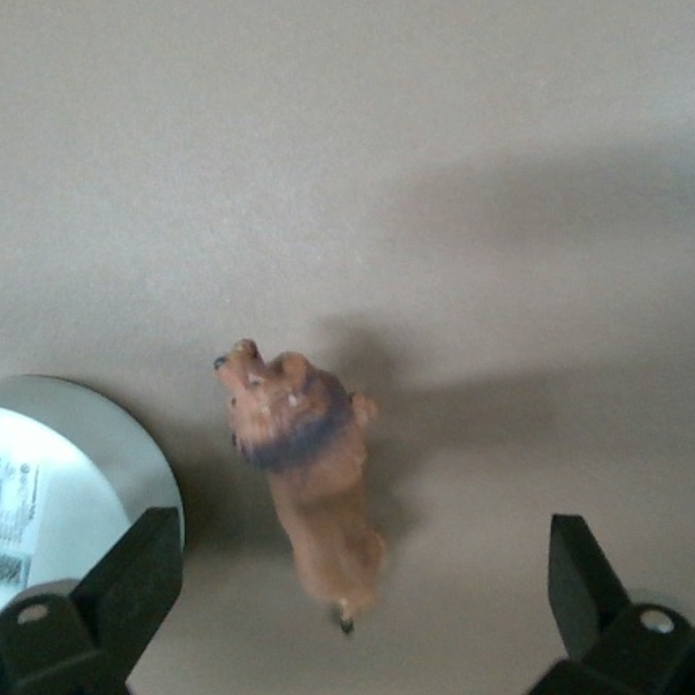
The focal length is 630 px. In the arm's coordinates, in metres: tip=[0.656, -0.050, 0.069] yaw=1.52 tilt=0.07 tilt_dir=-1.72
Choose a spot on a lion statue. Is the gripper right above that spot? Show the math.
Lion statue: at (306, 486)
Where the gripper would land: (391, 458)
Gap right in the image ≈ -0.020 m
Gap up in the image ≈ 0.011 m (measured parallel to the ground, though from here the point appears below the landing spot)
Image right, in the arm's axes = (cos(yaw), sin(yaw)) = (cos(1.52), sin(1.52)) = (0.051, 0.999)
Image up, in the arm's axes = (-sin(yaw), cos(yaw)) = (-0.999, 0.051)
Move = gap right × image right + gap up × image up = -0.020 × (0.051, 0.999) + 0.011 × (-0.999, 0.051) = (-0.012, -0.019) m
New position = tip + move = (0.656, -0.050) + (-0.012, -0.019) = (0.644, -0.069) m
Length of the move = √((-0.012)² + (-0.019)²) = 0.022 m
Lined up (within 0.02 m)? 0.022 ≥ 0.02, so no
